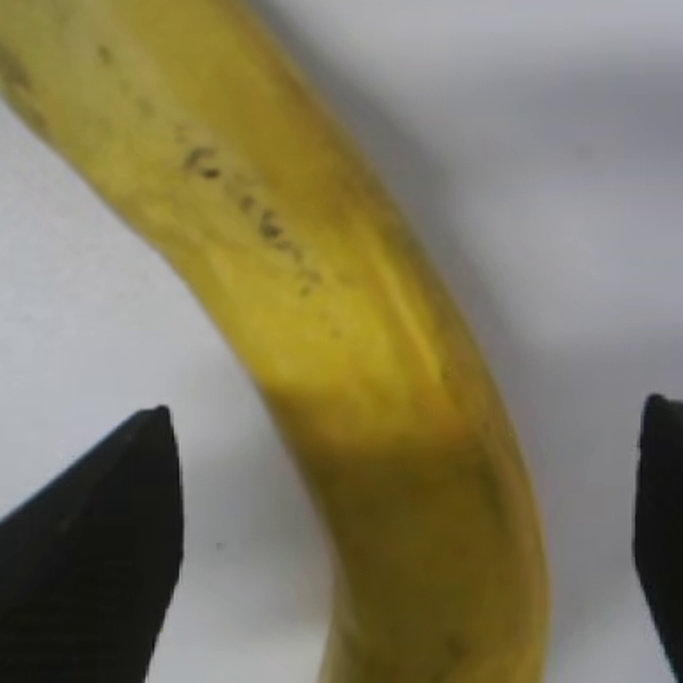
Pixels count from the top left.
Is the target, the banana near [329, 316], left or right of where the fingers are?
Left.
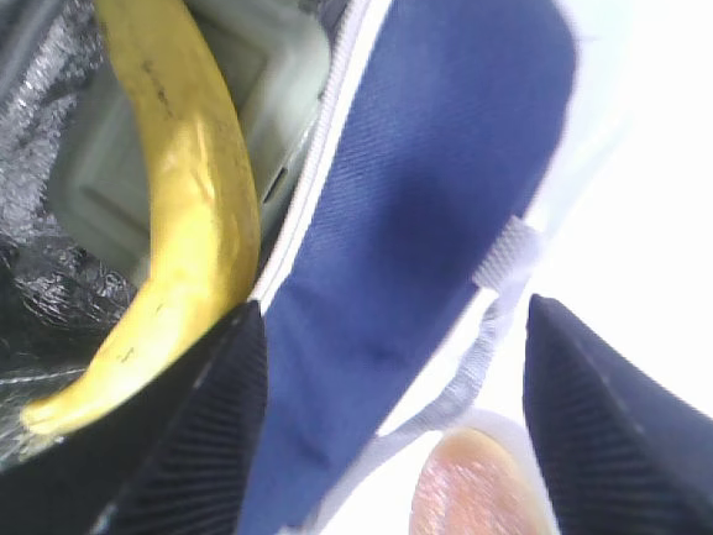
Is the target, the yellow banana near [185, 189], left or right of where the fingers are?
Left.
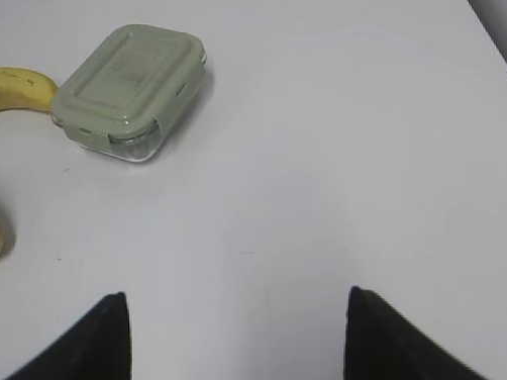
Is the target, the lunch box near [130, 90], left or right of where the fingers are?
Left.
